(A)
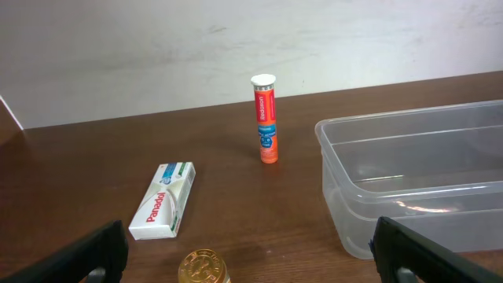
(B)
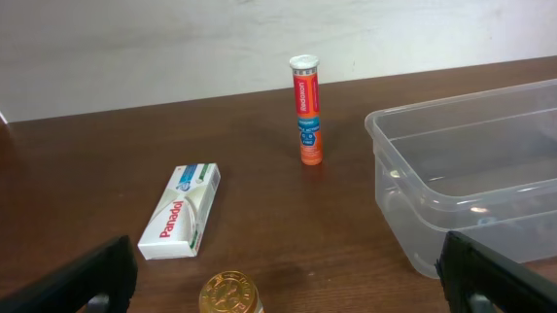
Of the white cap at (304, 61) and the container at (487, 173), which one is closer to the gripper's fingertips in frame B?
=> white cap
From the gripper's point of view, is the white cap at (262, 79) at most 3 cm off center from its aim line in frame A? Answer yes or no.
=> Yes.
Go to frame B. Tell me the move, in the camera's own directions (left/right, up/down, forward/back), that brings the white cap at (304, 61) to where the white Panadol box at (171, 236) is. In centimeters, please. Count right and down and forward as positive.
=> -12.5, 17.4, -4.5
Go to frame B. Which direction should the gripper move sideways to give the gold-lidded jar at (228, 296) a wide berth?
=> right
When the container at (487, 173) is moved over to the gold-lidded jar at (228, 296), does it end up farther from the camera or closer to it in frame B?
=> closer
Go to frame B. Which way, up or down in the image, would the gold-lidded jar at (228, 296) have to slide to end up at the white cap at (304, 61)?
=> up
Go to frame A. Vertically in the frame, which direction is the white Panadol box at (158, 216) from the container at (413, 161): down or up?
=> down
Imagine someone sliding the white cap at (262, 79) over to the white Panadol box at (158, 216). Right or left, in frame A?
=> left
